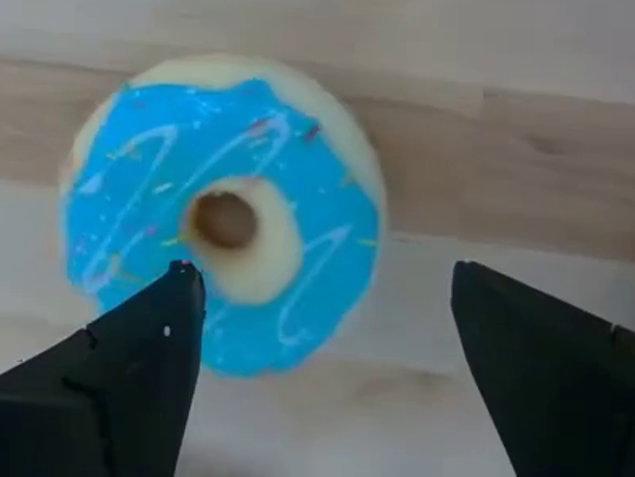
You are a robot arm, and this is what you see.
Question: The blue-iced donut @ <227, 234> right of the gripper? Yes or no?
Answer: No

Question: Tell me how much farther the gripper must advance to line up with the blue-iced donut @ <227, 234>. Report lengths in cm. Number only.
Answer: 2.7

